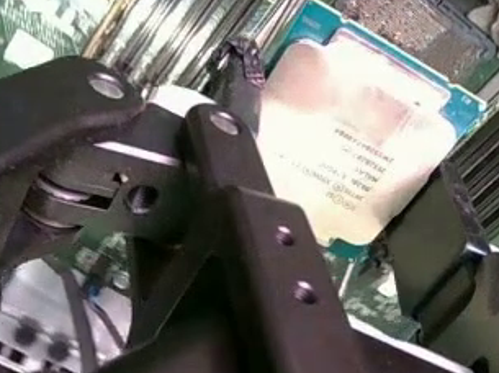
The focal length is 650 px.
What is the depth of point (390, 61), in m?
0.141
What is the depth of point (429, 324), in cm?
12.9
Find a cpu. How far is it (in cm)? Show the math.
Position in the image: (365, 151)
Edges: (265, 84), (423, 184)
Apparent size = √((423 - 265)² + (184 - 84)²) = 187 px
Physical size ≈ 4.3 cm
Depth = focal length · physical size / apparent size = 650 · 4.3 / 187 = 14.9 cm
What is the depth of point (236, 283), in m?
0.081
